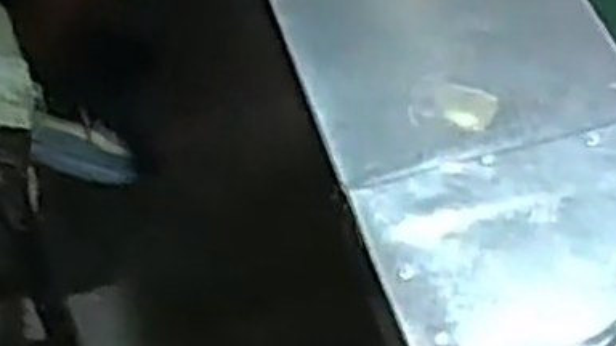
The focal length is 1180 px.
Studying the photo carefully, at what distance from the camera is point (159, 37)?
4.164 feet

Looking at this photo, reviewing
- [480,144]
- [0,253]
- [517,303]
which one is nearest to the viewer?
[517,303]

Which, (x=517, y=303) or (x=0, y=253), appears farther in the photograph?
(x=0, y=253)

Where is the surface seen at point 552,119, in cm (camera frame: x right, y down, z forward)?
(16.4, -3.6, 78.3)

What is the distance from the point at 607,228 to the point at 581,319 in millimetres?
74

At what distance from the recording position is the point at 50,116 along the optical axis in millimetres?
1343

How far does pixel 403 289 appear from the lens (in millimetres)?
699

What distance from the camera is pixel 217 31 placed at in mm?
1264

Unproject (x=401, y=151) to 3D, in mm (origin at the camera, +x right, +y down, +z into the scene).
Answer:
(62, -14, 772)

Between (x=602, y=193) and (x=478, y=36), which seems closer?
(x=602, y=193)

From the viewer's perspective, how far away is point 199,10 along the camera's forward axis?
1.239 metres

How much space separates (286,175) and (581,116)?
2.209 feet

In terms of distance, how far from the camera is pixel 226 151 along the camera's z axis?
1.400m

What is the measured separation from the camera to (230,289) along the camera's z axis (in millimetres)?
1450

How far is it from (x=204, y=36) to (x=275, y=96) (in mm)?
118

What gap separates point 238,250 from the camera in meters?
1.441

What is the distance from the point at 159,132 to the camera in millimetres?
1375

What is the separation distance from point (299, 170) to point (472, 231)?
2.305ft

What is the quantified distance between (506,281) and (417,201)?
0.266ft

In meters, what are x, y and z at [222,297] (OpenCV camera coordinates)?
(-0.103, 0.151, 1.450)

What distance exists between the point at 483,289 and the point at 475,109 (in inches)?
5.99

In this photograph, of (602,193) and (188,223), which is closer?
(602,193)

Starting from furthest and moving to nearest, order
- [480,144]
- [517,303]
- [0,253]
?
1. [0,253]
2. [480,144]
3. [517,303]
